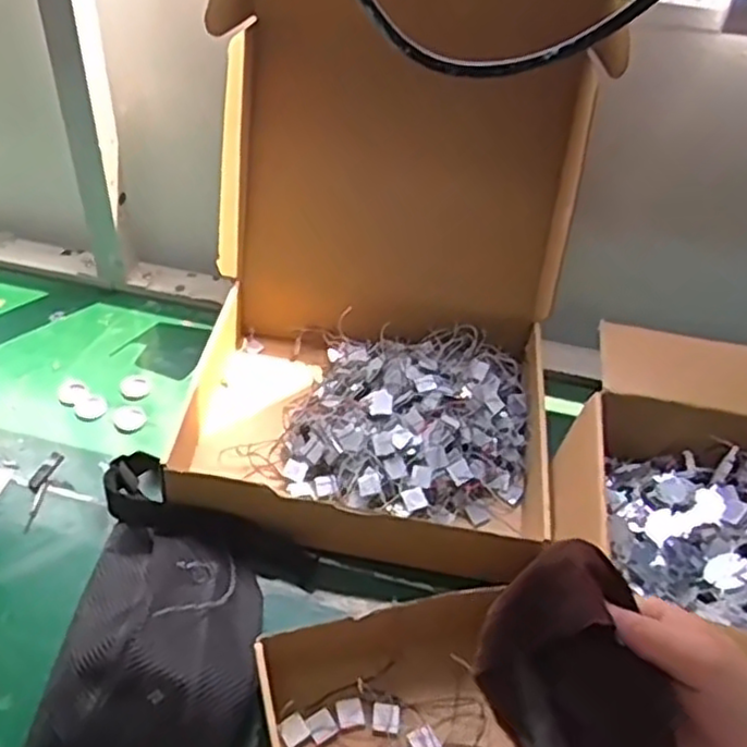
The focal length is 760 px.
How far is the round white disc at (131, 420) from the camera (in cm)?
82.5
